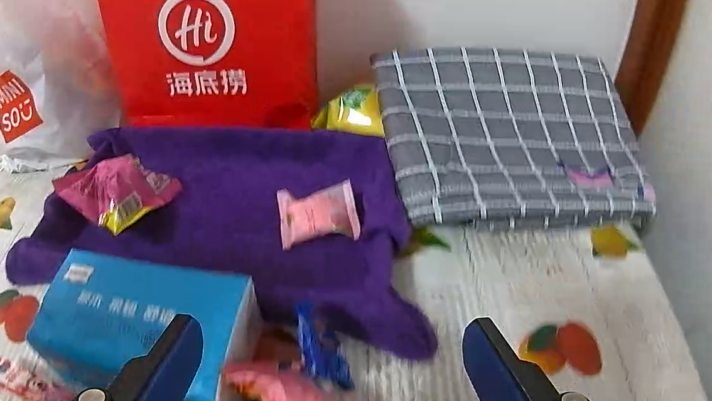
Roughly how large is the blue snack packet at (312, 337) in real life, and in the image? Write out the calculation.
Real size ≈ 5.3 cm
Edges: (298, 304), (332, 382)
Size in the image = √((332 − 298)² + (382 − 304)²) = 85 px
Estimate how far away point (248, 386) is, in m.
0.20
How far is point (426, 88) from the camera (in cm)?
41.6
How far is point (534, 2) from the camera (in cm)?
39.7
